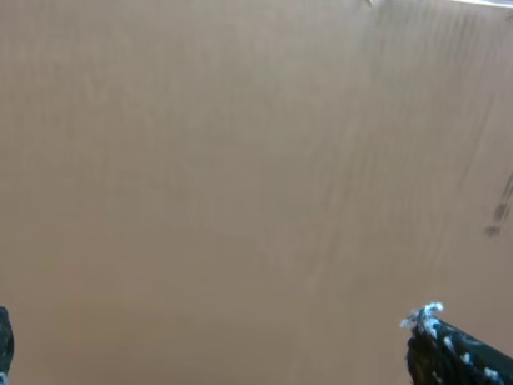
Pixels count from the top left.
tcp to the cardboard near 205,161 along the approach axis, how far approx. 0.352 m
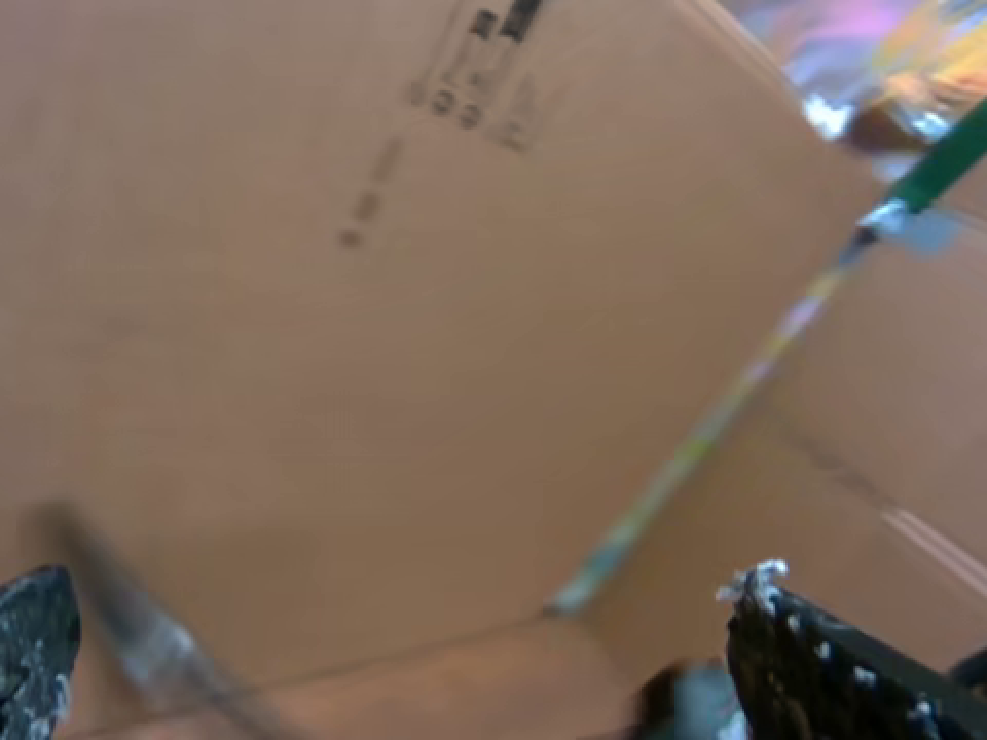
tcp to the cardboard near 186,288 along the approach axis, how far approx. 0.316 m
